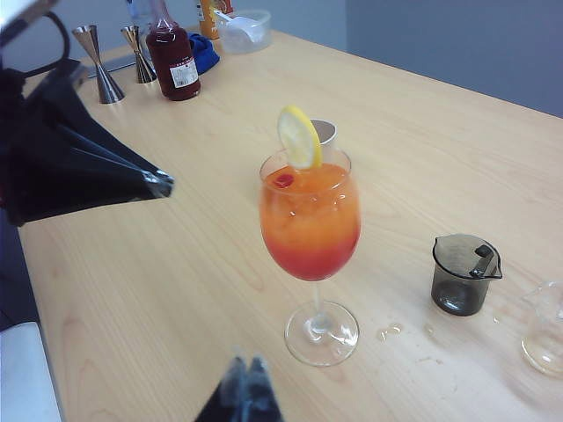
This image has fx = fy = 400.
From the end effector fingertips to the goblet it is 175 millimeters.
